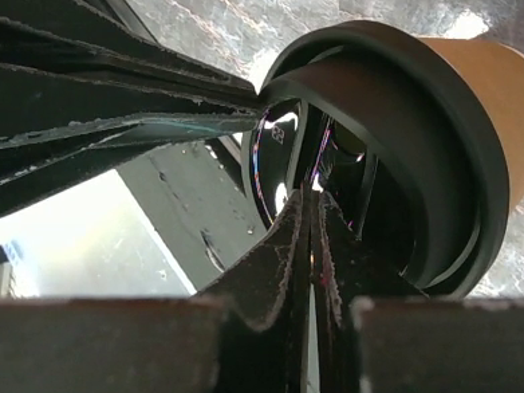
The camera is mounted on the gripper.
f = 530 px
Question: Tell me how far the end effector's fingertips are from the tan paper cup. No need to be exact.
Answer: 67 millimeters

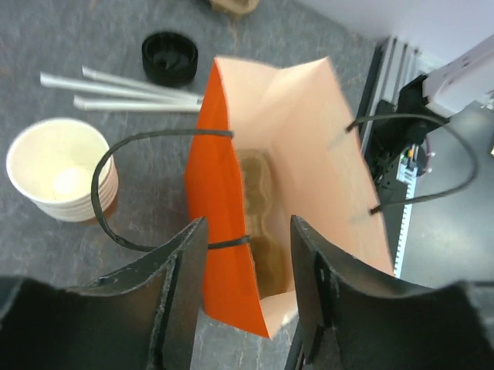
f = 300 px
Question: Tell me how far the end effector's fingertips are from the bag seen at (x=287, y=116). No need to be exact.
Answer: 225 millimeters

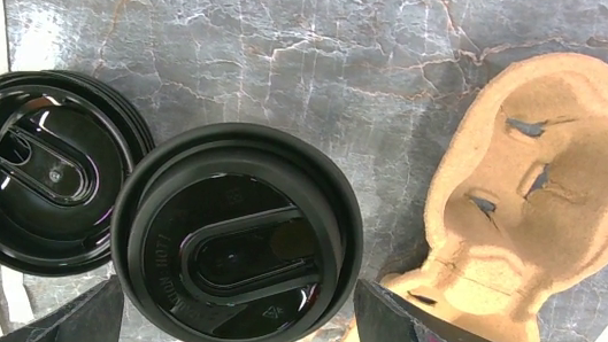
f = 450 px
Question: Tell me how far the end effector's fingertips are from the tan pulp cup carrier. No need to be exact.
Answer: 194 millimeters

